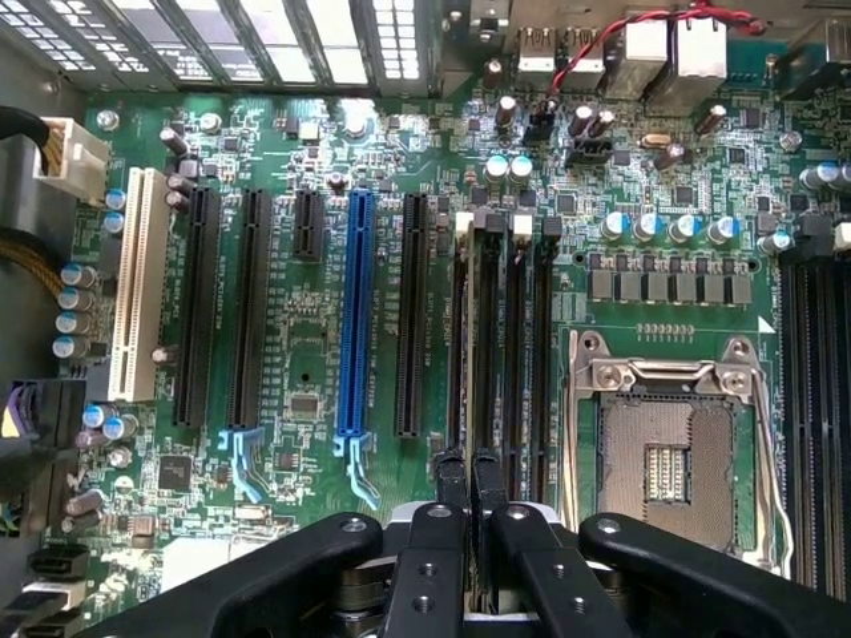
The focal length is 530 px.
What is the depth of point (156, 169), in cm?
20.6
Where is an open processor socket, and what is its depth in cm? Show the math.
Location: (665, 465)
Edge pixels: (562, 447), (772, 456)
Size in pixels = √((772 - 562)² + (456 - 447)²) = 210 px
Actual size ≈ 7.5 cm
Depth = focal length · actual size / size in pixels = 530 · 7.5 / 210 = 18.9 cm
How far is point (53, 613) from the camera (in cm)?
18.0
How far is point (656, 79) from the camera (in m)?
0.191
